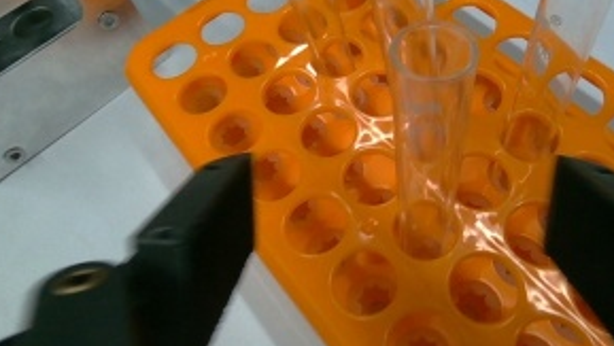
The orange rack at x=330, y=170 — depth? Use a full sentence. In this image, the depth of the orange rack at x=330, y=170 is roughly 14.4 cm.
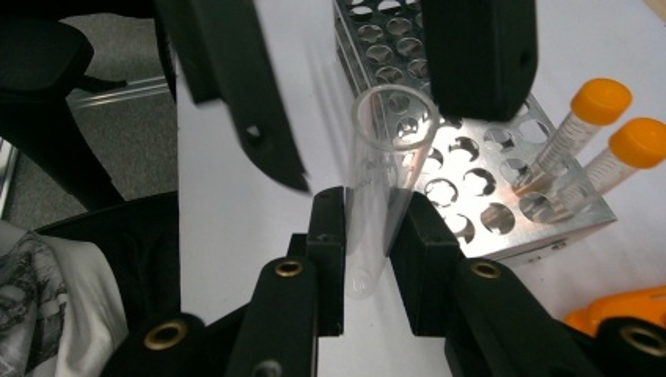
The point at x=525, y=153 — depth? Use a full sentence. In this image, the depth of the point at x=525, y=153 is roughly 20.4 cm.
